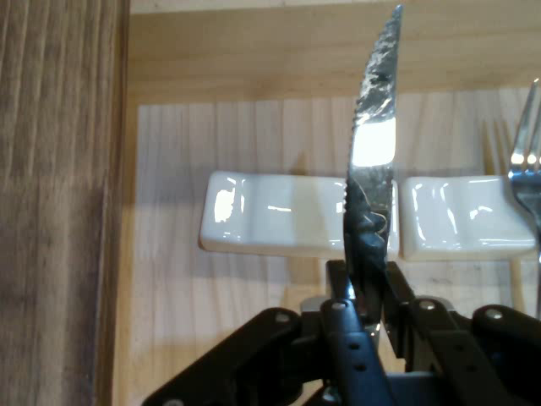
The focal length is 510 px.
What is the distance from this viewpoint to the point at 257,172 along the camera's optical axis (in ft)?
0.98

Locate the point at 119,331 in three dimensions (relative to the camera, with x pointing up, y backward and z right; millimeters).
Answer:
(-70, -279, -82)

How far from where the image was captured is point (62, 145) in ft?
0.62

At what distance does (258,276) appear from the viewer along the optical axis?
0.933 feet

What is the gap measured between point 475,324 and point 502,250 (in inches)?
5.84

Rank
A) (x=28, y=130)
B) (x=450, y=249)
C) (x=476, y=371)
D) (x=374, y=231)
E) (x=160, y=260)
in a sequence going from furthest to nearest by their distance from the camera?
(x=160, y=260), (x=450, y=249), (x=28, y=130), (x=374, y=231), (x=476, y=371)

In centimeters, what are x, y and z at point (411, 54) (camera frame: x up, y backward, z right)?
(7.7, -26.6, 7.3)

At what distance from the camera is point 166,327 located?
0.918 feet

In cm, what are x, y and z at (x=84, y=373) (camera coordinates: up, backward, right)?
(-5.6, -16.8, -6.0)

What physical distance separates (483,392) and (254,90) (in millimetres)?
230

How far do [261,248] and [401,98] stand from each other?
12.4 centimetres

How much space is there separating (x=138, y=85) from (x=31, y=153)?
11.0 cm

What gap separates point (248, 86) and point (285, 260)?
0.10 meters

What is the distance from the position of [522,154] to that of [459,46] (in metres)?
0.06

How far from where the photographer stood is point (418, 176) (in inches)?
11.51

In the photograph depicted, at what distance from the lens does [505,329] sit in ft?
0.42

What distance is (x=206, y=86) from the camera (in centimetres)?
29.1

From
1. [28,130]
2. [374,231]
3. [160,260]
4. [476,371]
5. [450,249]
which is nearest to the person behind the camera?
[476,371]

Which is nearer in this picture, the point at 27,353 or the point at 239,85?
the point at 27,353

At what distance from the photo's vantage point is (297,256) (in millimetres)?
281

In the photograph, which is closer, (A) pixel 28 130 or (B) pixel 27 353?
(B) pixel 27 353

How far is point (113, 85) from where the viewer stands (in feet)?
0.64

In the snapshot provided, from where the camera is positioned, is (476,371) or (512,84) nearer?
(476,371)
